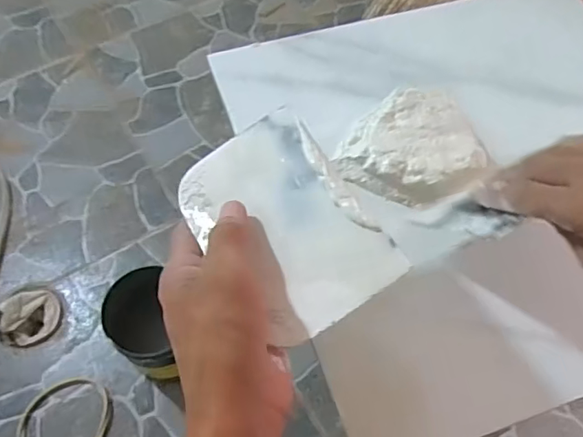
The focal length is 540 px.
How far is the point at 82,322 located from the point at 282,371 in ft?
1.710

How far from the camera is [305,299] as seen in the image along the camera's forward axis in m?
0.294

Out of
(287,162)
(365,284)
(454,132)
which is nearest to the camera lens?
(365,284)

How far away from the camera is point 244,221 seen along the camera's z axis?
304 mm

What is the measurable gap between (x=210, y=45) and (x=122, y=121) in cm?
21.3

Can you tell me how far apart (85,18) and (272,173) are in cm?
83.5

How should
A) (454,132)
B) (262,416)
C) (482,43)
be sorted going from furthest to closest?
(482,43) > (454,132) > (262,416)

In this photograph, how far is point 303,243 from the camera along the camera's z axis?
0.309 metres

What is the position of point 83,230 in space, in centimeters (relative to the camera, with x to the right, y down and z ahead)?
(-30.0, 1.8, 79.2)

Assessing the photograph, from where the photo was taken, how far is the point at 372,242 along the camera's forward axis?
297mm

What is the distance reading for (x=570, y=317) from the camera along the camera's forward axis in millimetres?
410

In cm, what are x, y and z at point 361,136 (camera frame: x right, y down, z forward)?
(5.8, -6.7, 45.1)

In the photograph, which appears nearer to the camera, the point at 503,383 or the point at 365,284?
the point at 365,284

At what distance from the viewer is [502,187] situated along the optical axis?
0.346 m

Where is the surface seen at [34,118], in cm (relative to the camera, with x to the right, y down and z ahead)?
(-41.1, -15.8, 89.2)

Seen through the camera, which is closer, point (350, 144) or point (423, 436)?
point (423, 436)

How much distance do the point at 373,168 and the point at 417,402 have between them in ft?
0.591

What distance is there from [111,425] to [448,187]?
494 millimetres

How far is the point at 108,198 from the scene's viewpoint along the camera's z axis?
0.815m

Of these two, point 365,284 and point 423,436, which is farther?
point 423,436

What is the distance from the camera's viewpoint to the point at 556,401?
362 mm

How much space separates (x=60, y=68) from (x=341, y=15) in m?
0.502

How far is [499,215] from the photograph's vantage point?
346 millimetres
